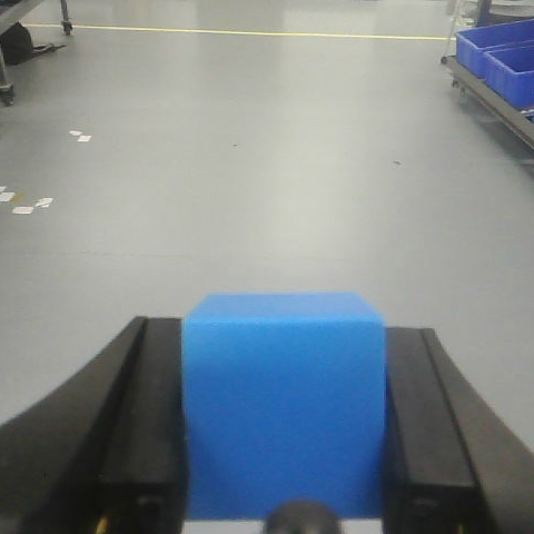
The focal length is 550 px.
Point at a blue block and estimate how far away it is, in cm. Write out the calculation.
Position in the image: (285, 369)
Edge pixels: (282, 294), (286, 499)
Apparent size = sqrt((286 - 282)^2 + (499 - 294)^2) = 205 px
Real size ≈ 3.8 cm
Distance from the camera = focal length * real size / apparent size = 550 * 3.8 / 205 = 10.2 cm
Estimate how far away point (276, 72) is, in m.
3.257
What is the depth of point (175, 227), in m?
1.884
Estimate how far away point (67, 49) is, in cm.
347.5
